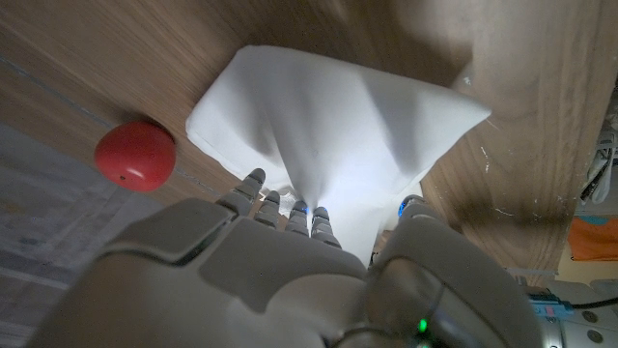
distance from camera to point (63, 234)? 41.1 cm
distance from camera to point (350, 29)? 13.2 cm
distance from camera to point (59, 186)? 41.9 cm
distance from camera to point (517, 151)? 17.3 cm
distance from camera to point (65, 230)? 41.4 cm
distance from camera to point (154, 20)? 15.8 cm
